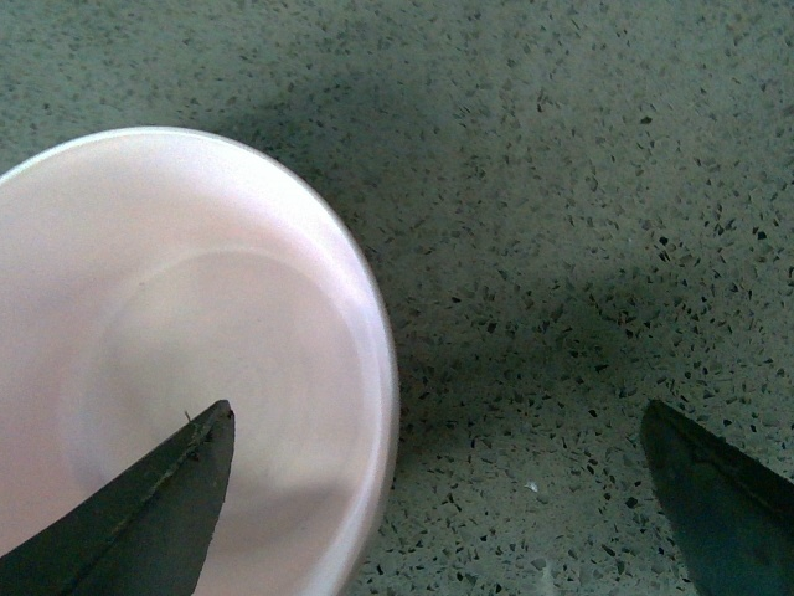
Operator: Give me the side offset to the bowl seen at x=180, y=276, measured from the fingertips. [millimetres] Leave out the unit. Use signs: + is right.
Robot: -71
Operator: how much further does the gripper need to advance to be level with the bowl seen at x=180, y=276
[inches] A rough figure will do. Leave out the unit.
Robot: 2
